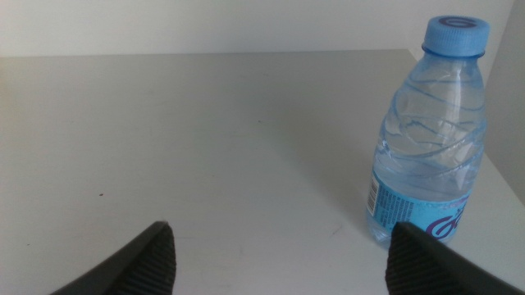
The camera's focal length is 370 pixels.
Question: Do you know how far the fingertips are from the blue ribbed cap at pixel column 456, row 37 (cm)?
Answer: 14.8 cm

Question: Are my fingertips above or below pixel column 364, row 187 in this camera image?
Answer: below

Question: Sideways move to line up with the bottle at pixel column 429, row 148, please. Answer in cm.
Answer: right: 9.1 cm

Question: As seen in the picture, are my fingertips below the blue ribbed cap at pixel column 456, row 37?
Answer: yes

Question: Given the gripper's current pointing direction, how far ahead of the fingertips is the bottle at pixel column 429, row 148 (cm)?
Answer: 10.6 cm

